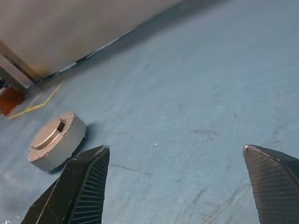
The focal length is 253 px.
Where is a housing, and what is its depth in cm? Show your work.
Position in the image: (58, 140)
Endpoints: (35, 165), (79, 117)
Span in pixels = √((79 − 35)² + (165 − 117)²) = 65 px
True span ≈ 8.7 cm
Distance from the camera = focal length × true span ÷ span in pixels = 253 × 8.7 ÷ 65 = 33.9 cm
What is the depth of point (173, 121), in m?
0.267
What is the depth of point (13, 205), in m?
0.375
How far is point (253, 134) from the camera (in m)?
0.191
